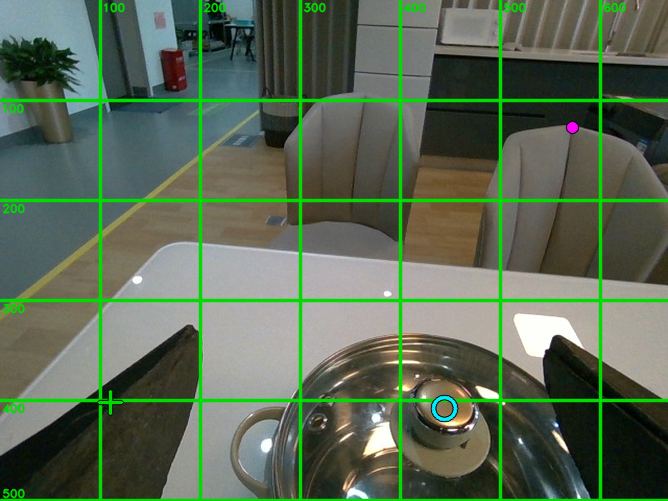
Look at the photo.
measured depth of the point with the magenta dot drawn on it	113.9 cm
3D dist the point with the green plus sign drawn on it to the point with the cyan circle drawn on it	24.4 cm
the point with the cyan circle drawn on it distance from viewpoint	27.5 cm
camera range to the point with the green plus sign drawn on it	7.2 cm
